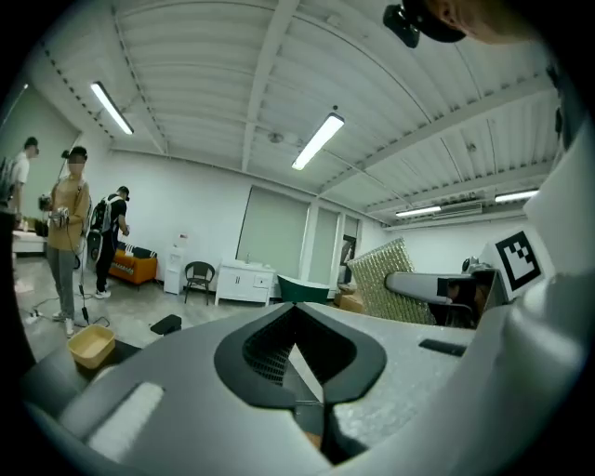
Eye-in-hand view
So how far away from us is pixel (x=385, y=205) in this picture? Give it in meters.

3.534 m, roughly.

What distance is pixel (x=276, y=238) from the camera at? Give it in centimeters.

About 336.0 cm from the camera.

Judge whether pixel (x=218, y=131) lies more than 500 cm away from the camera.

no

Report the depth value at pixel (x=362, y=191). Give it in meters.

Close to 3.257 m.

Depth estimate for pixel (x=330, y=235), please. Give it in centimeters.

Depth: 391.9 cm.

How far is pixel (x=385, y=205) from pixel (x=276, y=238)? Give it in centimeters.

Somewhere around 312.4 cm.

